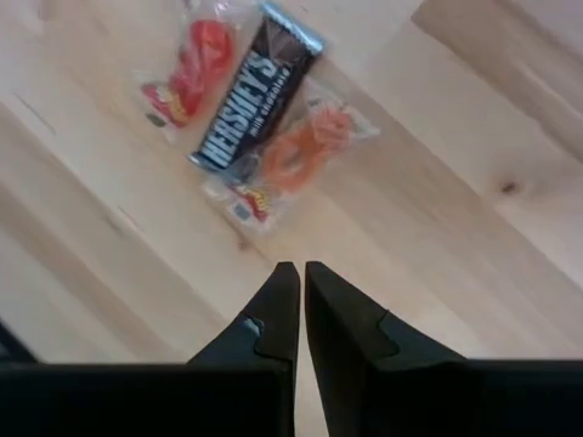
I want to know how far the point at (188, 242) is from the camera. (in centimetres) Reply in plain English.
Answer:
About 21cm.
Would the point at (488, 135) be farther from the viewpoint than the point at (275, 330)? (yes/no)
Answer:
Yes
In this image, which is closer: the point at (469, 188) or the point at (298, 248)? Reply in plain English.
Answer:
It's the point at (469, 188).
